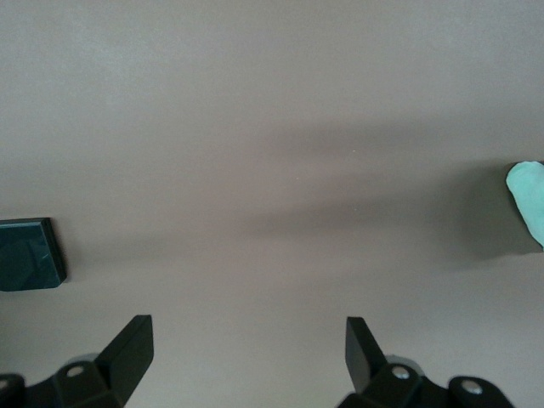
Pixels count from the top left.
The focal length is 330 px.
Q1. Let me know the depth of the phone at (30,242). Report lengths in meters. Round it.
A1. Estimated at 0.36 m.

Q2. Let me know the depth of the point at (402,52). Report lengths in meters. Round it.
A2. Estimated at 0.33 m.

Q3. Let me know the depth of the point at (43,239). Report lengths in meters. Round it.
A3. Estimated at 0.36 m.

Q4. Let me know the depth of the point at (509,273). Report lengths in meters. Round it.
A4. Estimated at 0.43 m.

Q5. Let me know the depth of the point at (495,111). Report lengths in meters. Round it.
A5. Estimated at 0.36 m.

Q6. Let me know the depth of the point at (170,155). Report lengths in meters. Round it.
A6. Estimated at 0.35 m.

